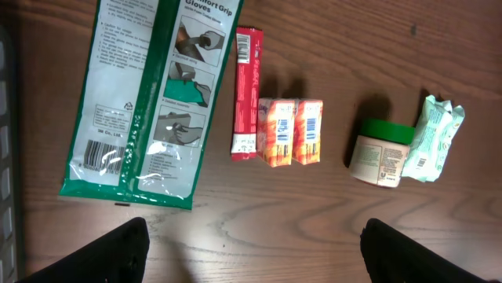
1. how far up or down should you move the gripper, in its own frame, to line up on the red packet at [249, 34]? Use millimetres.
up by 54 millimetres
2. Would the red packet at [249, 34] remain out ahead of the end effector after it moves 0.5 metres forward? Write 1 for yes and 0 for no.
0
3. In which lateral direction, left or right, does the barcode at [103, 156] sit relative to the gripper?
left
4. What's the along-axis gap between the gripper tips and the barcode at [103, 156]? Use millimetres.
160 millimetres
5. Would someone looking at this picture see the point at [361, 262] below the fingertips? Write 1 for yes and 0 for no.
1
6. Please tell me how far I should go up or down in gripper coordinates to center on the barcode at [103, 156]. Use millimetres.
down by 59 millimetres
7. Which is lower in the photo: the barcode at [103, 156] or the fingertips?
the fingertips
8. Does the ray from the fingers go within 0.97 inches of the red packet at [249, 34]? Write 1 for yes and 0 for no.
0
